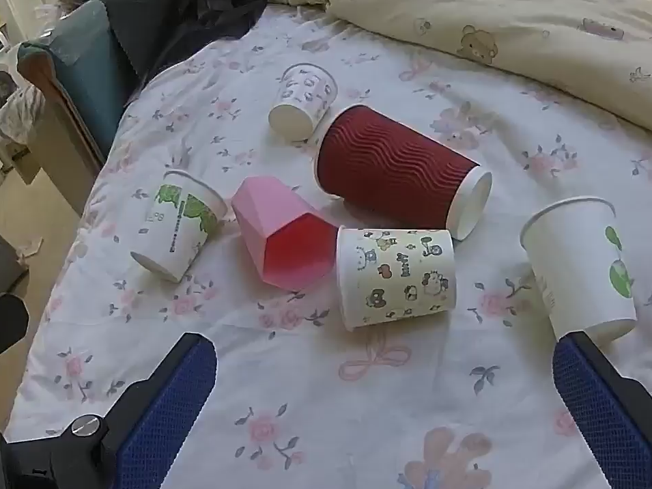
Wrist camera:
If each half of the frame held a separate inventory, which half's inventory, right or left, would contain the green-printed cup at x=186, y=212?
Left.
If you numbered the cartoon-print cup at x=391, y=274 and the green-printed cup at x=186, y=212 from right to left, which would get number 1: the cartoon-print cup at x=391, y=274 or the green-printed cup at x=186, y=212?
The cartoon-print cup.
